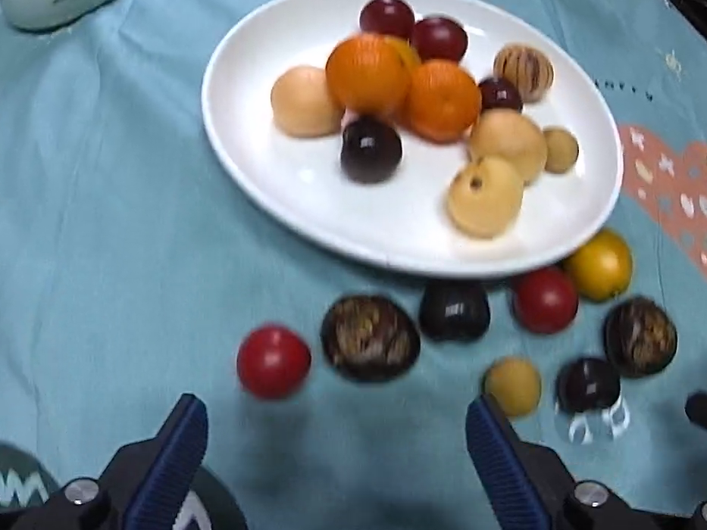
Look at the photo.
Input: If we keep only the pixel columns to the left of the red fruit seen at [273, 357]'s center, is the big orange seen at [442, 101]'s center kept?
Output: no
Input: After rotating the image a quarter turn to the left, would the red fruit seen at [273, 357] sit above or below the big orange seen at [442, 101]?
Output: below
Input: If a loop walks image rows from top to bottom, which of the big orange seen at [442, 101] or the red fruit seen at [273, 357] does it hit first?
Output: the big orange
